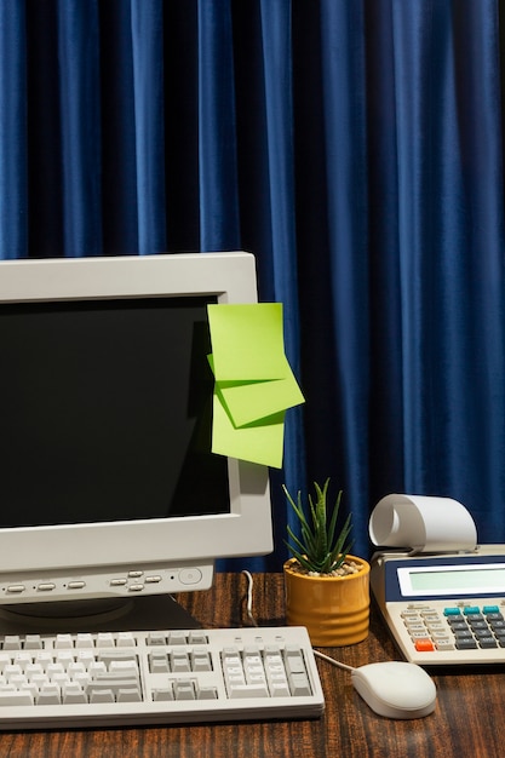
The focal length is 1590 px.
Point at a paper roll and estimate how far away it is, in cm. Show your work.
Position in the image: (423, 524)
Edge pixels: (369, 520), (476, 529)
Apparent span = √((476 - 369)² + (529 - 520)²) = 107 px
Physical span ≈ 10.5 cm
Distance = focal length · physical span / apparent span = 1590 · 10.5 / 107 = 156.0 cm
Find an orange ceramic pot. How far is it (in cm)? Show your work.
Position in the image: (330, 604)
Edge pixels: (286, 591), (368, 616)
Apparent span = √((368 - 286)² + (616 - 591)²) = 86 px
Physical span ≈ 8.0 cm
Distance = focal length · physical span / apparent span = 1590 · 8.0 / 86 = 147.9 cm
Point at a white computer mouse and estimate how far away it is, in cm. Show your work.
Position in the image: (395, 689)
Edge pixels: (351, 676), (435, 700)
Apparent span = √((435 - 351)² + (700 - 676)²) = 87 px
Physical span ≈ 7.3 cm
Distance = focal length · physical span / apparent span = 1590 · 7.3 / 87 = 133.4 cm
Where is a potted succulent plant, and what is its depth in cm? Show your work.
Position in the image: (325, 574)
Edge pixels: (315, 482), (337, 644)
Apparent span = √((337 - 315)² + (644 - 482)²) = 163 px
Physical span ≈ 15.3 cm
Distance = focal length · physical span / apparent span = 1590 · 15.3 / 163 = 149.2 cm
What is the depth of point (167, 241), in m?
1.810
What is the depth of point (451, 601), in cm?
149.6
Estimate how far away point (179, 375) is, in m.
1.468
